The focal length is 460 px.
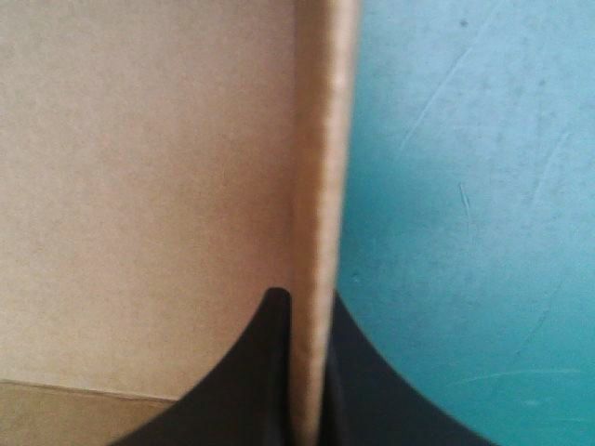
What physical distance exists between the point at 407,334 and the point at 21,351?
0.15 meters

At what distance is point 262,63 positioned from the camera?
0.15 metres

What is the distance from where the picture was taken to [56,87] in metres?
0.16

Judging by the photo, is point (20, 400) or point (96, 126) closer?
point (96, 126)

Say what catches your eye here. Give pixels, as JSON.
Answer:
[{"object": "cover", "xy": [318, 195]}]

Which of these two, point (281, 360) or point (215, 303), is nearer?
point (281, 360)

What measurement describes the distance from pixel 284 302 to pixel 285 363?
2.2cm

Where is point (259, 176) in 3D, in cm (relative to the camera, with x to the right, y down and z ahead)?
(-1.3, -0.9, 16.1)

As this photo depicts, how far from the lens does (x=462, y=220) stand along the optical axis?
0.532 ft

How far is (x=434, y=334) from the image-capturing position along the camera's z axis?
0.573 feet

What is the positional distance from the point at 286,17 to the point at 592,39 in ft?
0.31

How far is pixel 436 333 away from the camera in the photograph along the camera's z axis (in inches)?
6.87

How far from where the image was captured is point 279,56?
0.491 feet

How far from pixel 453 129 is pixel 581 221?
0.180ft

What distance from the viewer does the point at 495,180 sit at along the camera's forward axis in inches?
6.19

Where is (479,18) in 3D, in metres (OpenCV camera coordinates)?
(0.057, -0.057, 0.144)

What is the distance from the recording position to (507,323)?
171mm

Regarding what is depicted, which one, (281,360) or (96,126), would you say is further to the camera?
(96,126)
